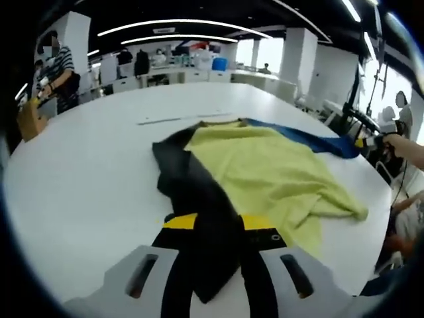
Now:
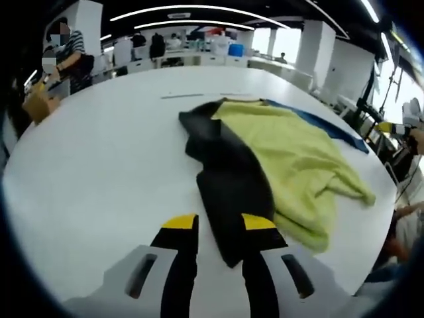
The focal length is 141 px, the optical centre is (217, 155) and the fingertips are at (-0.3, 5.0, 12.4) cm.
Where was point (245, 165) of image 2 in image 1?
[213, 204]
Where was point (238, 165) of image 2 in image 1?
[206, 203]
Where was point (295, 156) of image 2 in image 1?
[273, 185]
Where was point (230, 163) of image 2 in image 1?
[197, 204]
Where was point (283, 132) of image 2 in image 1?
[262, 155]
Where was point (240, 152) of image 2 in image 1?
[207, 189]
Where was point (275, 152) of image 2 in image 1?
[251, 181]
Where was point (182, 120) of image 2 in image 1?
[155, 152]
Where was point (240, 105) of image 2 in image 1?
[217, 129]
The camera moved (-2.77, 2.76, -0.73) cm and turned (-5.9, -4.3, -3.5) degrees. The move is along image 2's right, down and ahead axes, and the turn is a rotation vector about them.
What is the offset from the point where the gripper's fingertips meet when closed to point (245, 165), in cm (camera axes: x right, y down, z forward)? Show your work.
In image 1: (213, 204)
Lens distortion: small
Corrected for the turn = (213, 204) rotated by (5.9, 4.3, 3.5) degrees = (221, 188)
Disparity in x = 221 - 245 = -24 px
Pixels from centre = 221 - 217 = 4 px
Depth = (focal length * move right - pixels from centre * move ahead) / disparity = (141 * (-2.77) - 4 * (-0.73)) / (-24) = (-390.57 - (-2.92)) / (-24) = -387.65 / (-24) = 16.2 cm
Right of the camera = (x - centre x) * depth / focal length = (245 - 217) * 16.2 / 141 = 3.2 cm
Down from the camera = (y - centre y) * depth / focal length = (165 - 155) * 16.2 / 141 = 1.1 cm
Offset = (right, down, depth) - fingertips = (3.2, 1.1, 16.2) - (-0.3, 5.0, 12.4) = (3.5, -3.9, 3.8) cm
Is that point where the fingertips would close? no
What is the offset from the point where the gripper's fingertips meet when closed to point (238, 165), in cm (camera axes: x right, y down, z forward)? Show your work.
In image 1: (206, 203)
Lens distortion: small
Corrected for the turn = (206, 203) rotated by (5.9, 4.3, 3.5) degrees = (214, 187)
Disparity in x = 214 - 238 = -24 px
Pixels from centre = 214 - 217 = -3 px
Depth = (focal length * move right - pixels from centre * move ahead) / disparity = (141 * (-2.77) - (-3) * (-0.73)) / (-24) = (-390.57 - 2.19) / (-24) = -392.76 / (-24) = 16.4 cm
Right of the camera = (x - centre x) * depth / focal length = (238 - 217) * 16.4 / 141 = 2.4 cm
Down from the camera = (y - centre y) * depth / focal length = (165 - 155) * 16.4 / 141 = 1.2 cm
Offset = (right, down, depth) - fingertips = (2.4, 1.2, 16.4) - (-0.3, 5.0, 12.4) = (2.7, -3.8, 4.0) cm
Is that point where the fingertips would close? no
